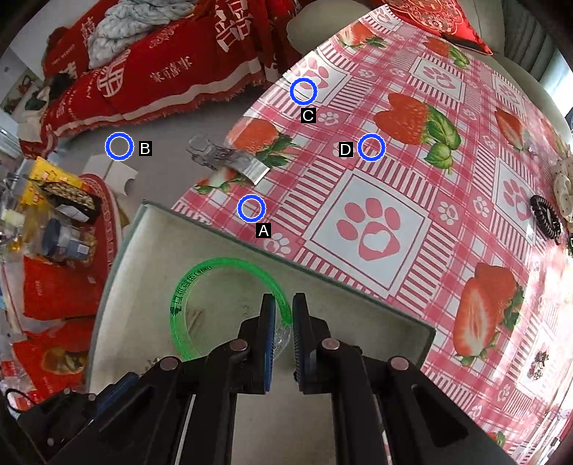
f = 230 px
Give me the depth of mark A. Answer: 17.0 centimeters
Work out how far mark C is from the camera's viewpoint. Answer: 19.5 centimeters
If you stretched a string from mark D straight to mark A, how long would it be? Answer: 10.9 centimeters
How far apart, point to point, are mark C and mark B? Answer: 135.2 centimeters
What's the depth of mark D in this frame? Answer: 16.8 centimeters
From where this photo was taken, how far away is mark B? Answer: 101.3 centimeters
